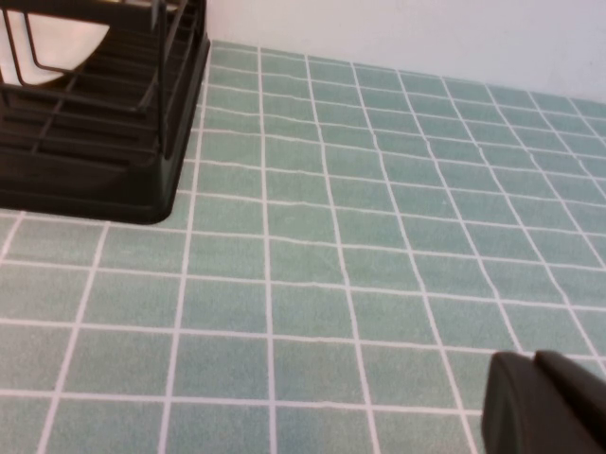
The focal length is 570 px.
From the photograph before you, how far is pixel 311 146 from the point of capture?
43.6 cm

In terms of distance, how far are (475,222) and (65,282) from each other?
26.8 cm

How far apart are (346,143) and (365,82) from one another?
0.359 feet

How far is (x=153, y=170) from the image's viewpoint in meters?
0.330

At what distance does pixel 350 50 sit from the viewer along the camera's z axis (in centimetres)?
54.9

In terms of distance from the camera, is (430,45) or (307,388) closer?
(307,388)

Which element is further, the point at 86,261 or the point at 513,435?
the point at 86,261

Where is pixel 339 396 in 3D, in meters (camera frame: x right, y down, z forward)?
(0.021, 0.079, 0.278)

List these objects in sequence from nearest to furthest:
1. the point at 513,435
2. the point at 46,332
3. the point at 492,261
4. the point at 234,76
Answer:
1. the point at 513,435
2. the point at 46,332
3. the point at 492,261
4. the point at 234,76

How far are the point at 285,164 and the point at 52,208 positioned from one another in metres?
0.159

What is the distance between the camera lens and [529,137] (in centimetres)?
50.9

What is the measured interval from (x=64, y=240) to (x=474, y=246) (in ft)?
0.838

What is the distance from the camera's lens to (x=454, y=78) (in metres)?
0.571

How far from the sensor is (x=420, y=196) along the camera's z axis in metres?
0.414

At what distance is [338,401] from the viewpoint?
0.276 metres

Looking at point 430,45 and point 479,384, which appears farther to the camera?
point 430,45

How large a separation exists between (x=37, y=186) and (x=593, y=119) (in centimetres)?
50.1

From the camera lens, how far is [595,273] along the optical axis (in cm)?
38.6

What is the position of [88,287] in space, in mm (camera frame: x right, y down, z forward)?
(-108, 28, 299)

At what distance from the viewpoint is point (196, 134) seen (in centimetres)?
41.9

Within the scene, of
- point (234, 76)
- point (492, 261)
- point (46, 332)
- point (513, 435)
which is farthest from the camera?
point (234, 76)

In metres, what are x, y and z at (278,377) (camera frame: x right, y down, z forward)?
(-0.008, 0.071, 0.279)

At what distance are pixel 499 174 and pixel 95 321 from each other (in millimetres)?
324
